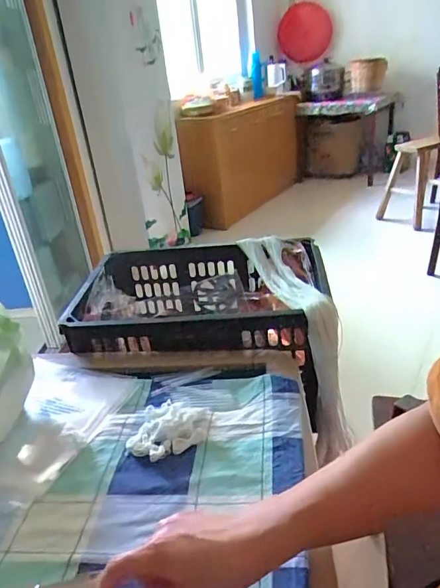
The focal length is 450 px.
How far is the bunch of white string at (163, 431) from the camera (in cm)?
53.5
